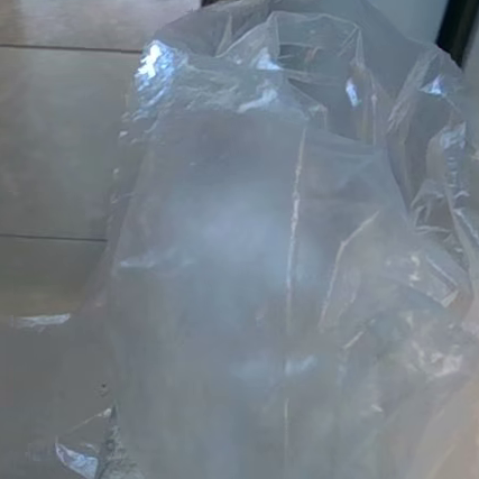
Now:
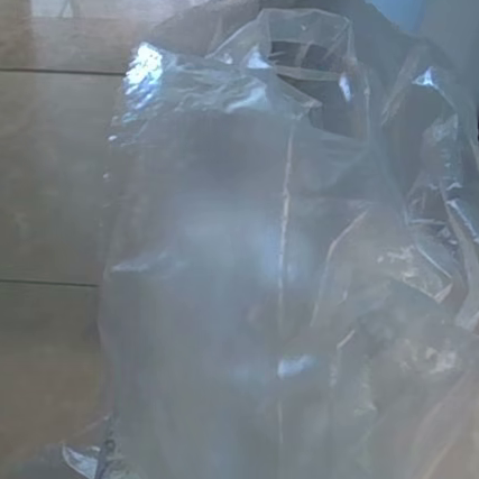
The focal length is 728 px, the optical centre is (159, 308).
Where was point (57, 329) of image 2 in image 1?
[43, 277]
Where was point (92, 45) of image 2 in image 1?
[78, 23]
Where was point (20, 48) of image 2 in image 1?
[9, 26]
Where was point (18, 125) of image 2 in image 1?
[7, 95]
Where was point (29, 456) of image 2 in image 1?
[16, 386]
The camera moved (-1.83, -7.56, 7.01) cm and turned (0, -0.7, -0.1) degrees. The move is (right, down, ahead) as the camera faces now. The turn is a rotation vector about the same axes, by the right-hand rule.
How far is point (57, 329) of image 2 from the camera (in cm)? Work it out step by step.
In image 1: (43, 277)
Lens distortion: small
Corrected for the turn = (43, 277) rotated by (0, 0.7, 0.1) degrees = (52, 277)
Parallax in y = 277 - 329 = -52 px
Pixels from centre = 277 - 308 = -31 px
Depth = (focal length · move down - pixels from centre · move ahead) / parallax = (728 · (-7.56) - (-31) · 7.01) / (-52) = (-5503.68 - (-217.31)) / (-52) = -5286.37 / (-52) = 101.7 cm
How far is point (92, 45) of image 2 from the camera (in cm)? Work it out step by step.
In image 1: (78, 23)
Lens distortion: small
Corrected for the turn = (78, 23) rotated by (0, 0.7, 0.1) degrees = (87, 23)
Parallax in y = 23 - 45 = -22 px
Pixels from centre = 23 - 308 = -285 px
Depth = (focal length · move down - pixels from centre · move ahead) / parallax = (728 · (-7.56) - (-285) · 7.01) / (-22) = (-5503.68 - (-1997.85)) / (-22) = -3505.83 / (-22) = 159.4 cm
